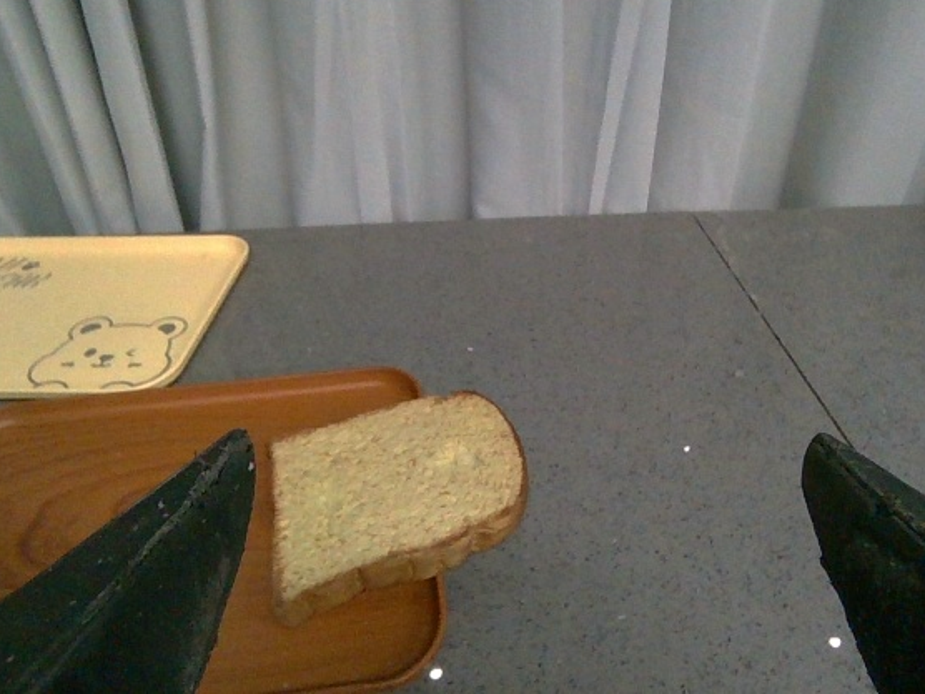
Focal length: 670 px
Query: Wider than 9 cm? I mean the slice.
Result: Yes
